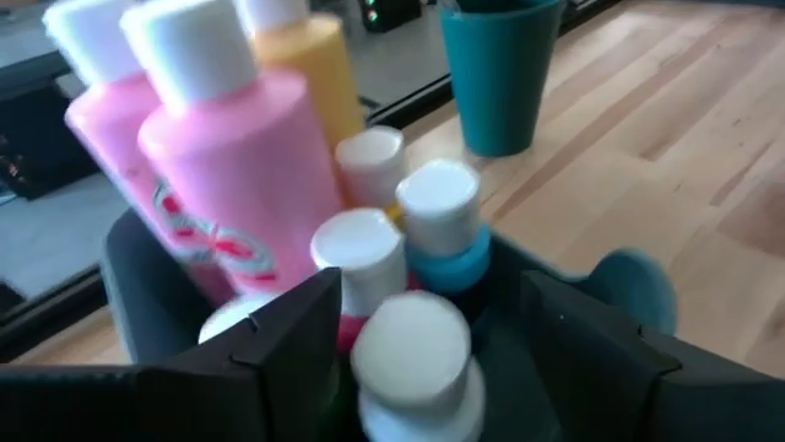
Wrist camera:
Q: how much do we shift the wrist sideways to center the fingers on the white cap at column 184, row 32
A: 5.9 centimetres left
